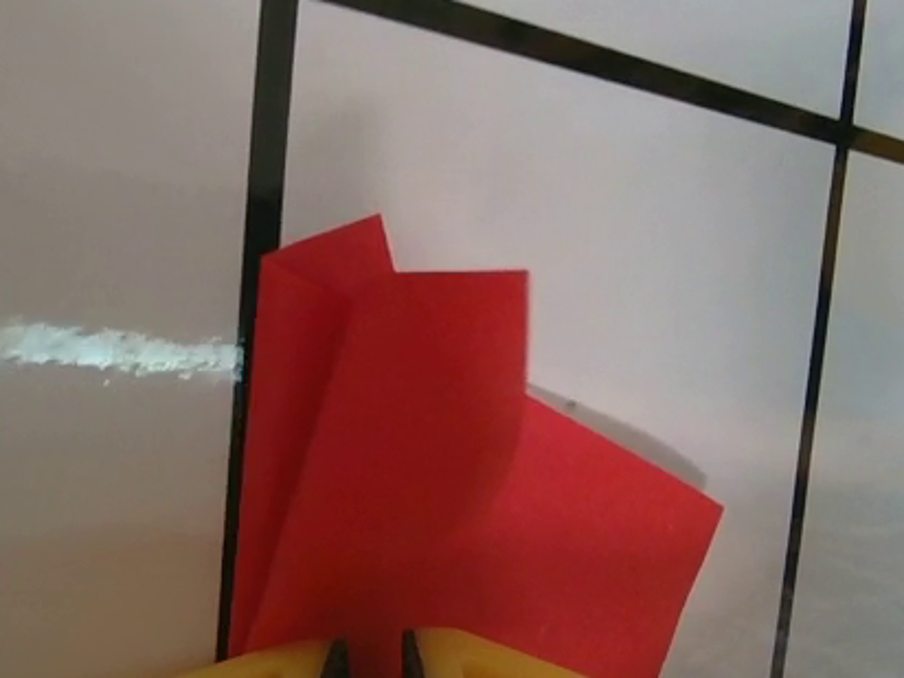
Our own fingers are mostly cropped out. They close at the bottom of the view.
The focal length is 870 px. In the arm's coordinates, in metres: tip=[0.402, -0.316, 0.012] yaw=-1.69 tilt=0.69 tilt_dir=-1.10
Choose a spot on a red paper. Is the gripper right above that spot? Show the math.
Red paper: pixel (417, 496)
Spot straight below the gripper: (362, 660)
Offset right in the image ≈ 0.006 m
Offset up in the image ≈ 0.018 m
Image right, in the arm's axes = (cos(yaw), sin(yaw)) = (cos(-1.69), sin(-1.69)) = (-0.119, -0.993)
Image up, in the arm's axes = (-sin(yaw), cos(yaw)) = (0.993, -0.119)
Move = offset right × image right + offset up × image up = 0.006 × (-0.119, -0.993) + 0.018 × (0.993, -0.119) = (0.017, -0.008) m
New position = tip + move = (0.402, -0.316) + (0.017, -0.008) = (0.419, -0.324) m
Distance to move = √(0.017² + (-0.008)²) = 0.019 m
Lined up (within 0.02 m)? 0.019 < 0.02, so yes
